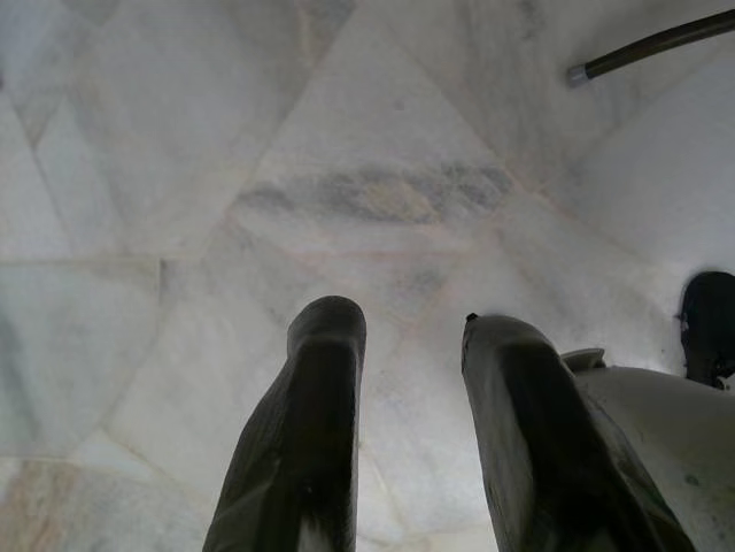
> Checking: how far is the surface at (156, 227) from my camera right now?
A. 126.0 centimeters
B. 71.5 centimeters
B
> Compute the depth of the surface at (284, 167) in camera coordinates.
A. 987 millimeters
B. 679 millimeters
B
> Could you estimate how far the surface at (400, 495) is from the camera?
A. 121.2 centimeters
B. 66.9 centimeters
B
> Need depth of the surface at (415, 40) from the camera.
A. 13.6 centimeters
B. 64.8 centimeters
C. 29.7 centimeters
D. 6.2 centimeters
B
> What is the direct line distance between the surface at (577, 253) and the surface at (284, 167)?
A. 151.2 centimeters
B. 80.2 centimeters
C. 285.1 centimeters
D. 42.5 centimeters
D
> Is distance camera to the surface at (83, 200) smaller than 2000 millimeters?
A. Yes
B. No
A
